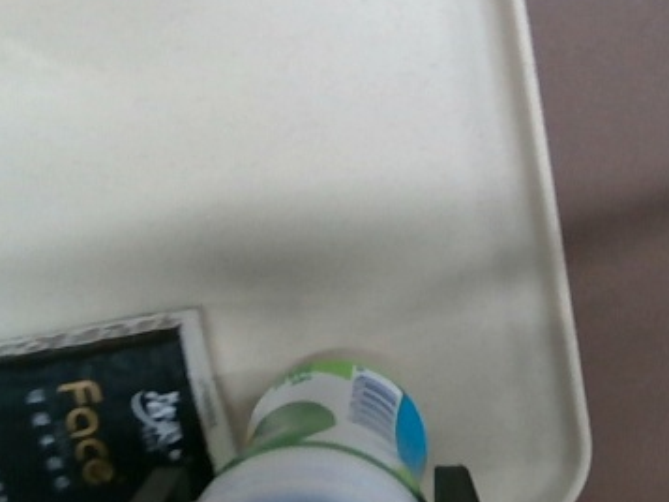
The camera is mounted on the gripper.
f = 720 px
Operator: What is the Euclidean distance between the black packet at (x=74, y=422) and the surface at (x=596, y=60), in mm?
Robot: 182 mm
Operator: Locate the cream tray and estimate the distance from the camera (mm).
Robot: (x=315, y=75), 208 mm
